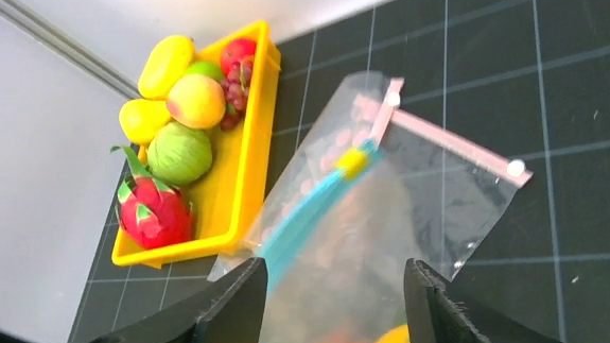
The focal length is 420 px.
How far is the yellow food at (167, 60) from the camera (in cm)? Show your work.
Real size ≈ 12.0 cm
Opposite edges: (142, 95), (186, 37)
Apparent size = √((186 - 142)² + (95 - 37)²) = 73 px
Depth = focal length × real size / apparent size = 420 × 12.0 / 73 = 69.0 cm
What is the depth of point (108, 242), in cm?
74.6
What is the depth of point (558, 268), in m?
0.364
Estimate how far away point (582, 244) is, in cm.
36.1
